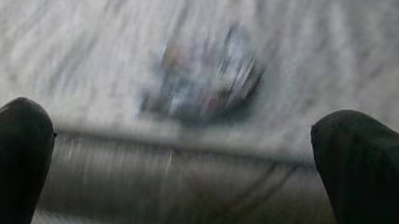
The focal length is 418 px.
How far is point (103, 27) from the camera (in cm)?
31.9
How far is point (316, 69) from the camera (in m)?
0.250
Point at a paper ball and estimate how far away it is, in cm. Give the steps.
Position in the image: (207, 75)
Edges: (141, 94), (258, 63)
Size in pixels = sqrt((258 - 141)^2 + (94 - 63)^2) = 121 px
Physical size: about 7.6 cm
Distance = focal length * physical size / size in pixels = 418 * 7.6 / 121 = 26.3 cm
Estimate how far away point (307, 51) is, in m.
0.263
